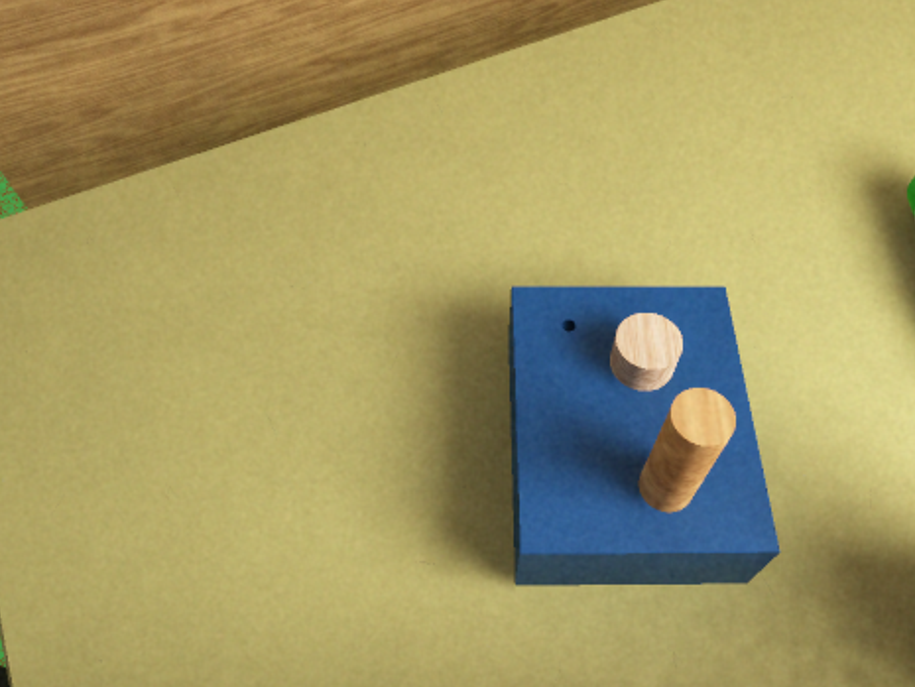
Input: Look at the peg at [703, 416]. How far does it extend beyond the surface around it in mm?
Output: Around 59 mm.
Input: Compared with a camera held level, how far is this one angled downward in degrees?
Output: Around 58 degrees.
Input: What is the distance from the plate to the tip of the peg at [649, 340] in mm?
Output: Around 17 mm.
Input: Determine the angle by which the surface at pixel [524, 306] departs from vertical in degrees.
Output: Around 90 degrees.
